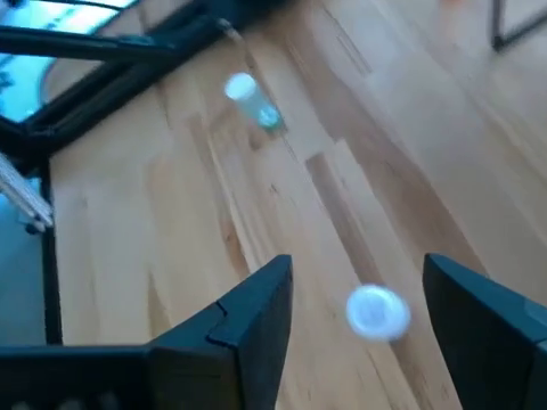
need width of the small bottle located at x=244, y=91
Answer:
0.027 metres
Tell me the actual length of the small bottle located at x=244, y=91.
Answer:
0.068 metres
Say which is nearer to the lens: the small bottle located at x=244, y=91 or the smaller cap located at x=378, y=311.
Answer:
The smaller cap
